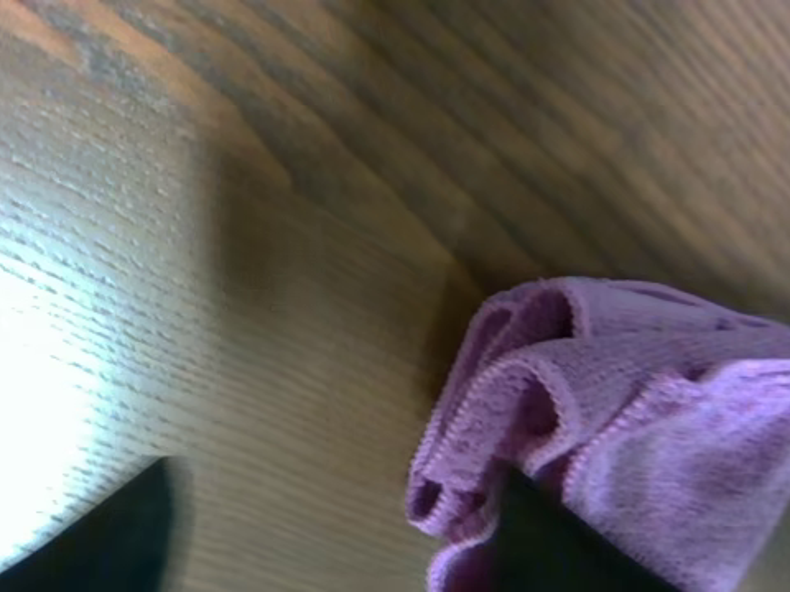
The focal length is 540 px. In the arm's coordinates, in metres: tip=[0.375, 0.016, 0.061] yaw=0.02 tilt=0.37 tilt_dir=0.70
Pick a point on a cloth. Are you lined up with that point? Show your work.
Cloth: pixel (652, 397)
Where the gripper would land: (258, 354)
Offset right in the picture: about 0.083 m
Offset up in the picture: about 0.003 m
Picture right, in the arm's axes = (cos(yaw), sin(yaw)) = (cos(0.02), sin(0.02)) = (1.000, 0.020)
Picture up, in the arm's axes = (-sin(yaw), cos(yaw)) = (-0.020, 1.000)
Move = offset right * picture right + offset up * picture up = 0.083 * (1.000, 0.020) + 0.003 * (-0.020, 1.000) = (0.083, 0.005) m
Target = tip + move = (0.375, 0.016) + (0.083, 0.005) = (0.458, 0.021) m
Length of the move = sqrt(0.083^2 + 0.005^2) = 0.083 m
Lined up (within 0.02 m)? 0.083 >= 0.02, so no
